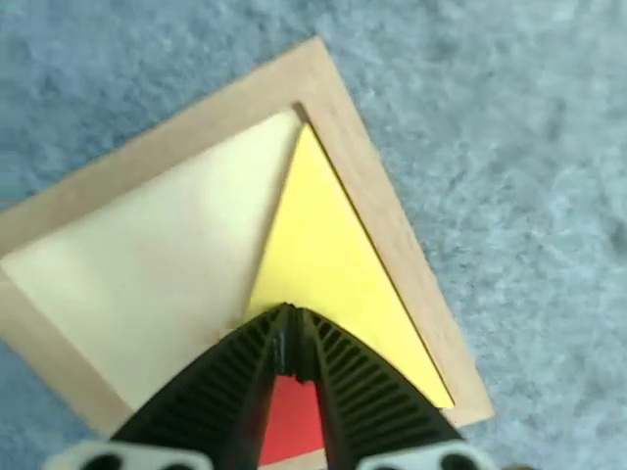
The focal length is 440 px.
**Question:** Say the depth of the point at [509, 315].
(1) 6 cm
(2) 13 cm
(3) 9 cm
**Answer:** (2) 13 cm

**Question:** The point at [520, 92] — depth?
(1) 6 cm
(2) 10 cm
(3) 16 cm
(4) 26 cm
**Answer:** (2) 10 cm

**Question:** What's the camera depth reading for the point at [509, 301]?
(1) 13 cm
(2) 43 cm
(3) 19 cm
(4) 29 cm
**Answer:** (1) 13 cm

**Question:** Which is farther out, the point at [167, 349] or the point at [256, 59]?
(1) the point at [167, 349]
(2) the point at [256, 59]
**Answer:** (1) the point at [167, 349]

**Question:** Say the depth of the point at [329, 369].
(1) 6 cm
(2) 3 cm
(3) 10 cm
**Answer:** (3) 10 cm

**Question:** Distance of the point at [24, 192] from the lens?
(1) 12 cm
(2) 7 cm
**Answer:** (1) 12 cm

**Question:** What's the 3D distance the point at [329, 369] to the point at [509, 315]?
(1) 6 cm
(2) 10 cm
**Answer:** (1) 6 cm

